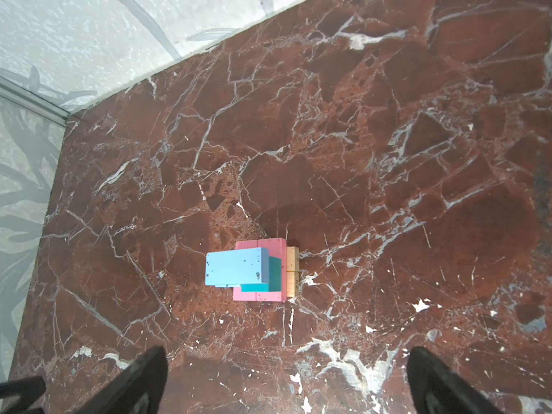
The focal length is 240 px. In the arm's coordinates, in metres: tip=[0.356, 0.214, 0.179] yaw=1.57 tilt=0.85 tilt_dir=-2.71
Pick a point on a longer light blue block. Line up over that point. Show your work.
Longer light blue block: at (234, 267)
Where the gripper would land: (354, 319)
Offset right in the image ≈ -0.089 m
Offset up in the image ≈ 0.045 m
Image right, in the arm's axes = (cos(yaw), sin(yaw)) = (cos(1.57), sin(1.57)) = (0.001, 1.000)
Image up, in the arm's axes = (-sin(yaw), cos(yaw)) = (-1.000, 0.001)
Move = offset right × image right + offset up × image up = -0.089 × (0.001, 1.000) + 0.045 × (-1.000, 0.001) = (-0.045, -0.089) m
New position = tip + move = (0.356, 0.214) + (-0.045, -0.089) = (0.311, 0.125) m
Distance to move = √((-0.045)² + (-0.089)²) = 0.100 m
Lined up already (within 0.02 m)? 0.100 ≥ 0.02, so no
